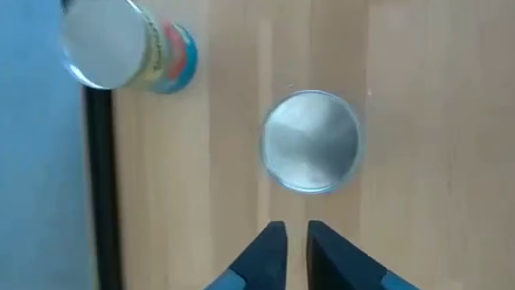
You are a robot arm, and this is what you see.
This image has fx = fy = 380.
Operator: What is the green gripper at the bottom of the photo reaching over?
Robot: The gripper is black rather than green, and it is over a wooden surface.
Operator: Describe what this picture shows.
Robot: A dark gripper is seen from above a light wooden surface with a round silver-topped object near the middle, a can with a colorful label at the upper left, and a blue area along the left edge.
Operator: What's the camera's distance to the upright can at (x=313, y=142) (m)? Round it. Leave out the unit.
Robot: 0.25
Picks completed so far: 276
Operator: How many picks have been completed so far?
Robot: So far, 276 picks have been completed.
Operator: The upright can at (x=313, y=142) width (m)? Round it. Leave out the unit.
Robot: 0.06
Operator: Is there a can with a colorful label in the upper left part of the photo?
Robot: Yes, there is.
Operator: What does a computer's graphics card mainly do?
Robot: A graphics card mainly renders images and video for display on a screen.
